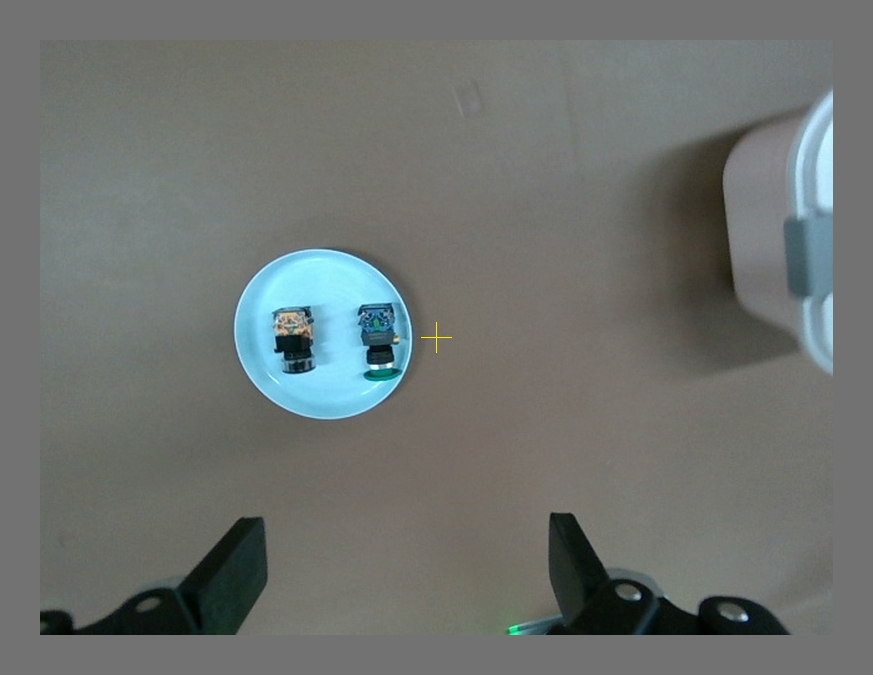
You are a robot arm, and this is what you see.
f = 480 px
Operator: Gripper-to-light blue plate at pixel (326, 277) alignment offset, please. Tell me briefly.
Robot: Shift 109 mm to the left and 101 mm up.
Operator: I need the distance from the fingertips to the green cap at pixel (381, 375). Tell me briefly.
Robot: roughly 350 mm
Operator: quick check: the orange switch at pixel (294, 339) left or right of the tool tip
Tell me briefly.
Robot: I'm going with left.
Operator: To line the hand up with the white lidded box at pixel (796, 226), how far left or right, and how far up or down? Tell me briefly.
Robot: You'd go 282 mm to the right and 133 mm up.
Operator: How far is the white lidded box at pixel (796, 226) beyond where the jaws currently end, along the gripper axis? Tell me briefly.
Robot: Still 212 mm.
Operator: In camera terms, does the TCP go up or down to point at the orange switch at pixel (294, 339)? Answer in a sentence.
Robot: Go up to aim at the orange switch at pixel (294, 339).
